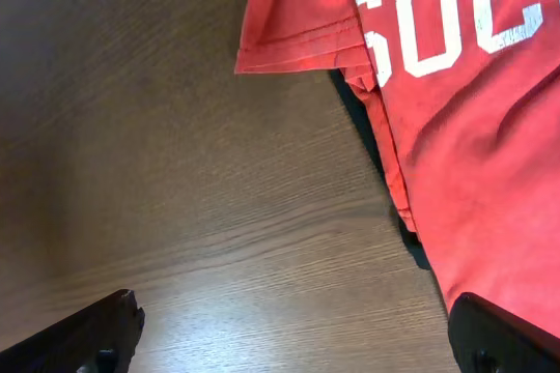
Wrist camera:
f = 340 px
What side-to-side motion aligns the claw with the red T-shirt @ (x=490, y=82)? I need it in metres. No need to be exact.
right 0.10 metres
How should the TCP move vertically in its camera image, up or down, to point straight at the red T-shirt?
up
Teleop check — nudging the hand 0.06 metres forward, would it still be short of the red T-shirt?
yes
